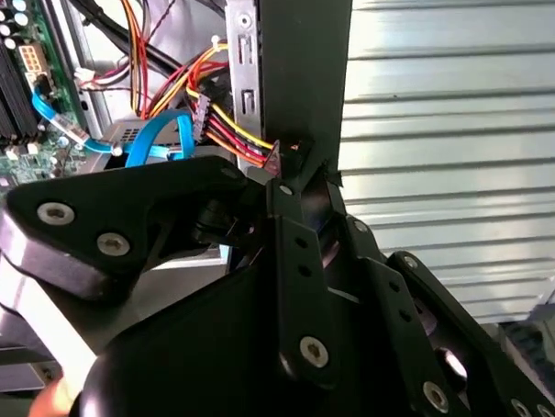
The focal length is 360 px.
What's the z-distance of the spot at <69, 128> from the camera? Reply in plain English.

It's about 10.3 in away.

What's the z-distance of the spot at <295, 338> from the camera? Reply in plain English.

It's about 2.6 in away.

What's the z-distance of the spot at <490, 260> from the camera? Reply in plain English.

It's about 19.5 in away.

